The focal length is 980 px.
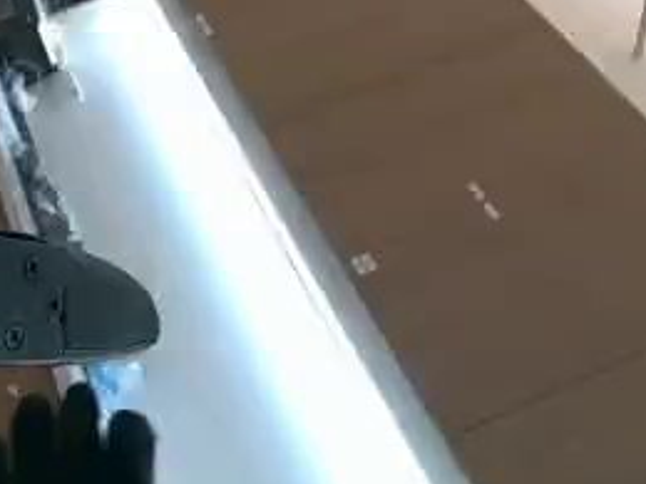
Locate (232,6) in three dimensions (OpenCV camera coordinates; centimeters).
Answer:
(-27.7, -72.4, 293.1)

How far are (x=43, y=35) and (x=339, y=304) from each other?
4.860 ft

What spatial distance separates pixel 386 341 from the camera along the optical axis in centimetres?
222.6

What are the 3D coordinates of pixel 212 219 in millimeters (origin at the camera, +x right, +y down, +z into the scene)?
(-306, -63, 2680)

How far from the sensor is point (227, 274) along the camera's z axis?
2574 millimetres

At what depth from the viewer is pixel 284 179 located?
2550 mm

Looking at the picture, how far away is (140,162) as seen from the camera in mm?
2826

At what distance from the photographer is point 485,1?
2.826 meters

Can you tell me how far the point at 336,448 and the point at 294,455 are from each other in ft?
0.317

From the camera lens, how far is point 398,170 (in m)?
2.490

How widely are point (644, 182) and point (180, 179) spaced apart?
121.4cm

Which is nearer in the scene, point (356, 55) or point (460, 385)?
point (460, 385)

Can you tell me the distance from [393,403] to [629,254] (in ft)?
2.048

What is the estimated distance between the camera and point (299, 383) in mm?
2381

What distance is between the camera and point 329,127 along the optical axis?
2.601 m

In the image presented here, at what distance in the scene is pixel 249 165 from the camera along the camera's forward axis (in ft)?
8.538

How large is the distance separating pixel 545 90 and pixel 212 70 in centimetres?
92.2

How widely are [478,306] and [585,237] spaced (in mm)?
304

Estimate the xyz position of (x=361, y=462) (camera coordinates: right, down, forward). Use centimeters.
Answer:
(7.6, 48.1, 225.8)
